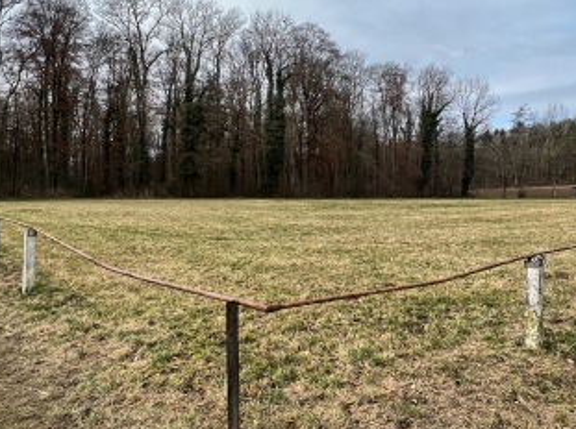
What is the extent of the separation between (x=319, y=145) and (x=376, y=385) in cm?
5490

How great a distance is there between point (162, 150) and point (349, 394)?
53.0 metres

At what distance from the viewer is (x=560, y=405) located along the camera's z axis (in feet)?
14.7

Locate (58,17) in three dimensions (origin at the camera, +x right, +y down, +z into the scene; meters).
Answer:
(-20.30, -17.79, 49.34)

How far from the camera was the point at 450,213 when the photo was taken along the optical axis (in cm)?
3175

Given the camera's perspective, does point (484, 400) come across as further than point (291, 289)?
No

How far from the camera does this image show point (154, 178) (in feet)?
183

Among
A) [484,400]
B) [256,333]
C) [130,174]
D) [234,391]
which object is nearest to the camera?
[234,391]

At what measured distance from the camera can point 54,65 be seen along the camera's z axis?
49.2 meters

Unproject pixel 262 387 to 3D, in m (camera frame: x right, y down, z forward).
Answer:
(-0.22, 1.65, 5.18)

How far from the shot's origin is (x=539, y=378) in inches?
197

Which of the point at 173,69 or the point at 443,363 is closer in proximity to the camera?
the point at 443,363

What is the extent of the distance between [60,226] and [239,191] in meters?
37.3

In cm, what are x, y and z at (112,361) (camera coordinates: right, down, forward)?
(-189, 160, 614)

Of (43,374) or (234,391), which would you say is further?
(43,374)

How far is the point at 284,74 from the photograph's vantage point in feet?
189

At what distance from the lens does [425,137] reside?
68.0 meters

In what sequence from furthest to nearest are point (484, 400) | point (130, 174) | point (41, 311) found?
point (130, 174) → point (41, 311) → point (484, 400)

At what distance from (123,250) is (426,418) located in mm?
10347

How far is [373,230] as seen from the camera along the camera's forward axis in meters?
19.8

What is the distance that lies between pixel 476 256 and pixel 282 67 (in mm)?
48526

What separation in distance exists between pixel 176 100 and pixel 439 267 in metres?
48.5

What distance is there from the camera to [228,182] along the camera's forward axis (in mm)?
56665
